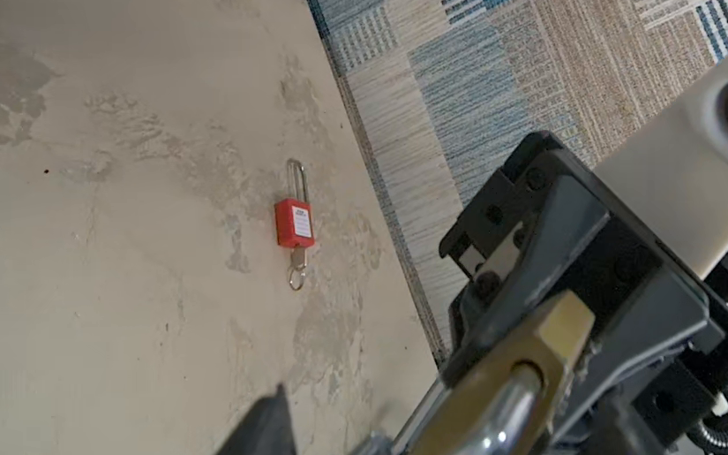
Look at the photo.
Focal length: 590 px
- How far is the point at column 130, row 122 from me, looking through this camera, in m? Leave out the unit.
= 0.553
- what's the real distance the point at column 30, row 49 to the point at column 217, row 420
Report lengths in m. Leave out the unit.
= 0.317
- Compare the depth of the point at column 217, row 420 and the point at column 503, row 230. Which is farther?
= point at column 217, row 420
